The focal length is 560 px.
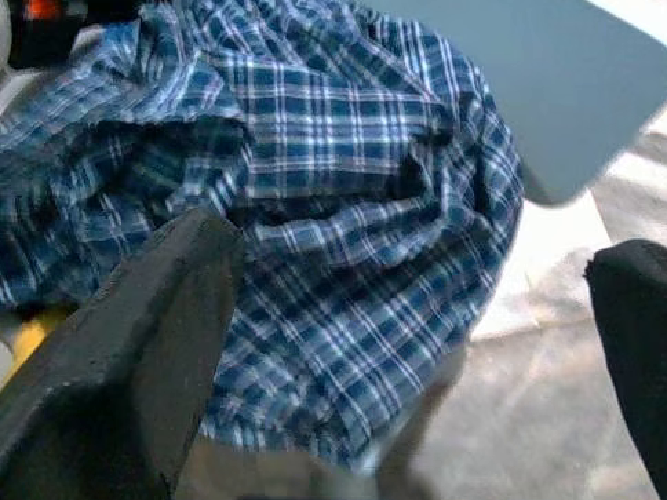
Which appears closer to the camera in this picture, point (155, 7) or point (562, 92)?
point (155, 7)

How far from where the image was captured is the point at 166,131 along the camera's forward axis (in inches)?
10.06

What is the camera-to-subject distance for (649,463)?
81 mm

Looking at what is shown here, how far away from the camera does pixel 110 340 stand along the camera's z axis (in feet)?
0.210

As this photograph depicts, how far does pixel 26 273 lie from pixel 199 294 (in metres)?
0.246

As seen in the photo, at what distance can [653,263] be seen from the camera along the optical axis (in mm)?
83

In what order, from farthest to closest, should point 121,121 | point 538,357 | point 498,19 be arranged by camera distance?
point 538,357
point 498,19
point 121,121

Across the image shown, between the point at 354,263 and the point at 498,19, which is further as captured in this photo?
the point at 498,19

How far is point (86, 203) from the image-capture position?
25.6 cm

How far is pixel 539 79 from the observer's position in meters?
0.403

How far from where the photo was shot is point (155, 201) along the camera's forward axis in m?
0.265

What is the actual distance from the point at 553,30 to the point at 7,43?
325 mm

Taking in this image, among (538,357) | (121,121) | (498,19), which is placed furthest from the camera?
(538,357)

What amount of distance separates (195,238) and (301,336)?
0.202m

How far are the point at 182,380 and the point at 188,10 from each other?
266mm

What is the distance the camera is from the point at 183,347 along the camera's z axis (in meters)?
0.077

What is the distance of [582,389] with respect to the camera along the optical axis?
79.7 cm

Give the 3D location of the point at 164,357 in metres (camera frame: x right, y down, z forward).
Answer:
(-0.021, 0.013, 0.071)

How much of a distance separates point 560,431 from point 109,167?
72.4 centimetres

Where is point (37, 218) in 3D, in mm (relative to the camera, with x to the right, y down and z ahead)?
(-142, -15, 281)

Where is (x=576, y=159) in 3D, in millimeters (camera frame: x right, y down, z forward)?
(191, -71, 424)

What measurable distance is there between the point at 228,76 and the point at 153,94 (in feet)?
0.119

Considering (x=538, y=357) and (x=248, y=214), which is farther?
(x=538, y=357)
